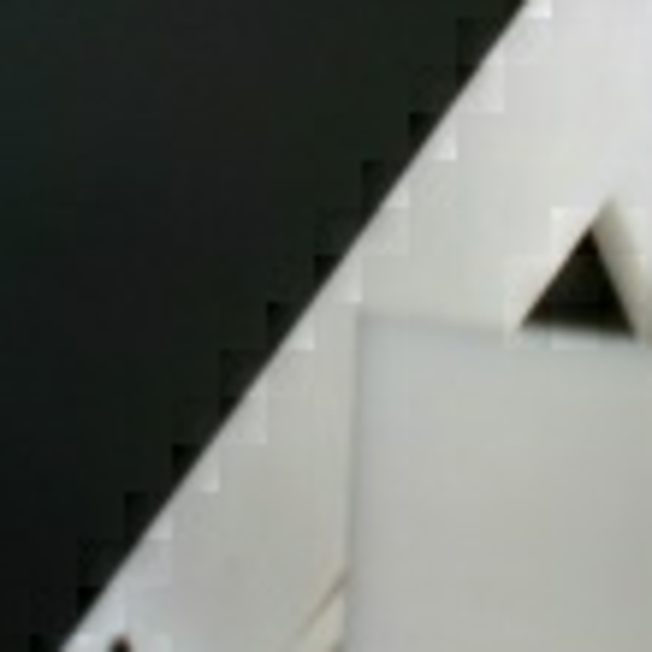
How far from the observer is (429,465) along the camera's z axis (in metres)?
0.08

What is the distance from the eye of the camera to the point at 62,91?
0.568 feet

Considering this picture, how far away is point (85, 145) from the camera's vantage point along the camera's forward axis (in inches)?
6.80

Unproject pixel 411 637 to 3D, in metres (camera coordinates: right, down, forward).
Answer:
(0.007, 0.015, 0.078)

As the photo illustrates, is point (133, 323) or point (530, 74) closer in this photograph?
point (530, 74)

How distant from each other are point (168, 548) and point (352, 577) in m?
0.07

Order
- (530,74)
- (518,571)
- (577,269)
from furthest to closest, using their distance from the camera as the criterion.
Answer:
(577,269) → (530,74) → (518,571)

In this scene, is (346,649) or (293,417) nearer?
(346,649)

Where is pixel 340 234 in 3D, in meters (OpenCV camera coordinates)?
(0.003, -0.009, 0.167)

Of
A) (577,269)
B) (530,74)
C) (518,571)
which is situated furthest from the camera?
(577,269)

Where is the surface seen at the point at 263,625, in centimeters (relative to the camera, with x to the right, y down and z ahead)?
(-0.9, 2.4, 13.9)

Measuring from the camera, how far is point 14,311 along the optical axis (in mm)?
174

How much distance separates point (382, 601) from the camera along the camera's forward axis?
7.9cm

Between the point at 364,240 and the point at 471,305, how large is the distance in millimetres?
16

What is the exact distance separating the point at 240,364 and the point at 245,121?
2.4 centimetres

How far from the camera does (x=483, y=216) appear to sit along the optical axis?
0.441 feet

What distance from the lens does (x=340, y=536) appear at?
0.450ft

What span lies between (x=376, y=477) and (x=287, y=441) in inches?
2.35

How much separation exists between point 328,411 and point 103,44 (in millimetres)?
63

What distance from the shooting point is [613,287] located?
159mm

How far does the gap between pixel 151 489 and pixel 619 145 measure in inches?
3.47

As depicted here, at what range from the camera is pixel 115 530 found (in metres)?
0.17

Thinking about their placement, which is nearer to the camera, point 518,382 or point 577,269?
point 518,382
